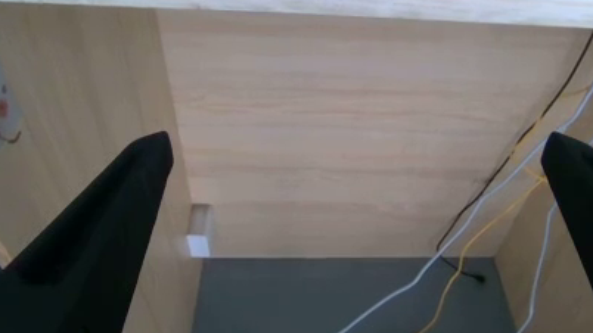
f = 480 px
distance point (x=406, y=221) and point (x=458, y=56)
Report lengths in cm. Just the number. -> 43.1
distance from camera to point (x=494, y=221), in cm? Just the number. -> 106.8
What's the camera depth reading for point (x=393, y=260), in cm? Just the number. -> 113.6
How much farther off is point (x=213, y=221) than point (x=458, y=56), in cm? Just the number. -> 26.1
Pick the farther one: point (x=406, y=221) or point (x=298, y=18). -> point (x=406, y=221)
